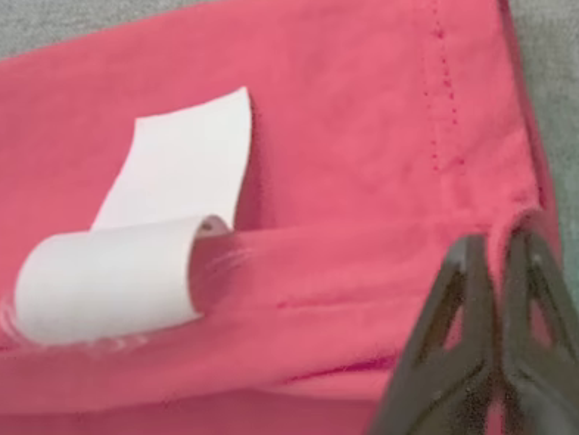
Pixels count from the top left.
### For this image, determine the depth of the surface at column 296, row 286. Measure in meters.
around 0.116 m

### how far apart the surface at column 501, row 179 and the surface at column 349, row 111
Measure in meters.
around 0.032 m

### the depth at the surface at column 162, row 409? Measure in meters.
around 0.138 m

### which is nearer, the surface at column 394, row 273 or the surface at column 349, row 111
the surface at column 394, row 273

